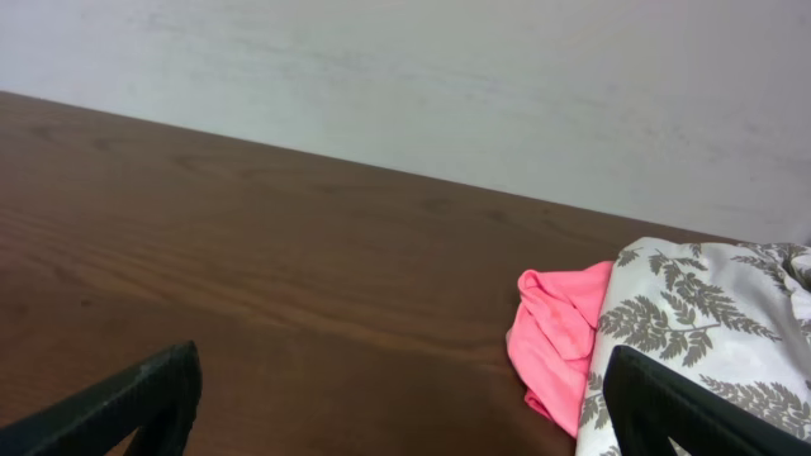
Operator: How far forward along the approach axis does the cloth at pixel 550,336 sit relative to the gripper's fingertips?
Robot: 183 millimetres.
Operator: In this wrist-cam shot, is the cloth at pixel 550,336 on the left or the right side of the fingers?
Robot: Right.
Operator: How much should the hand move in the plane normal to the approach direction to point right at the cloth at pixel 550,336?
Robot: Right by 114 millimetres; down by 139 millimetres.
